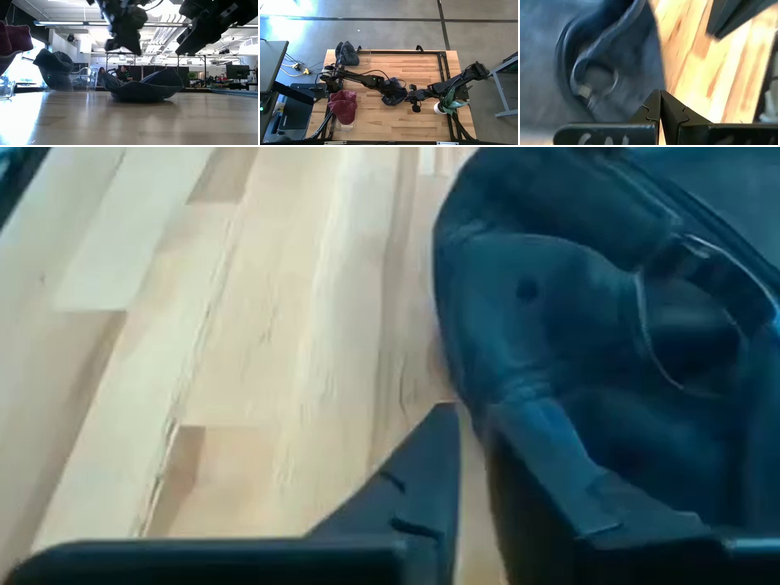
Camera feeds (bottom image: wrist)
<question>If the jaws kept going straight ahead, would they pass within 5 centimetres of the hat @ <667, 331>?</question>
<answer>Nope</answer>
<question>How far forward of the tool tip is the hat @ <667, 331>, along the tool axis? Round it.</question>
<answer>Roughly 9 centimetres</answer>
